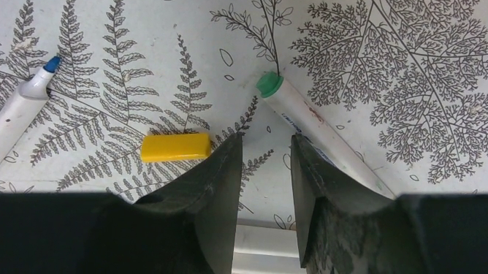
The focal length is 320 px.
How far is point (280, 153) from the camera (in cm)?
15.6
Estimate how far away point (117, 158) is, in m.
0.15
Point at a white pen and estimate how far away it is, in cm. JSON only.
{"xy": [28, 99], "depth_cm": 13.2}
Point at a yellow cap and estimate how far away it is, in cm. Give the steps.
Location: (188, 146)
Endpoints: (141, 149), (211, 146)
Size in pixels = √((211 - 141)² + (149 - 146)²) = 70 px
Physical size ≈ 3.2 cm
Distance = focal length × physical size / size in pixels = 320 × 3.2 / 70 = 14.6 cm
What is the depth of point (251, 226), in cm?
16.7
